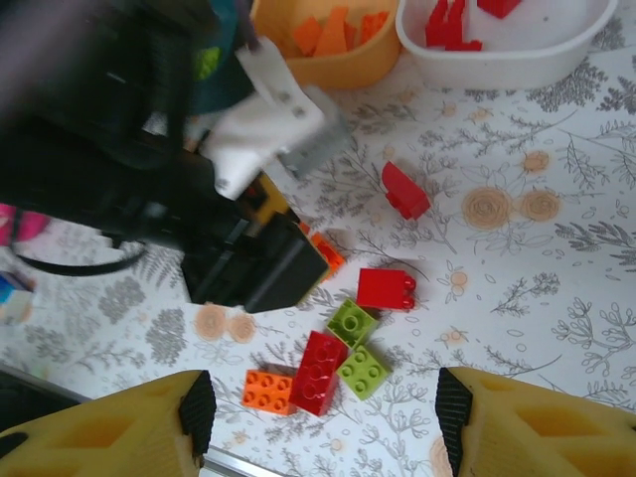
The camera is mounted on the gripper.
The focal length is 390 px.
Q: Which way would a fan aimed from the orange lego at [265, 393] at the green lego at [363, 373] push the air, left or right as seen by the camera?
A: Right
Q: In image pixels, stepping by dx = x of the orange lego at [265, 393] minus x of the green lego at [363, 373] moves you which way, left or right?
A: Left
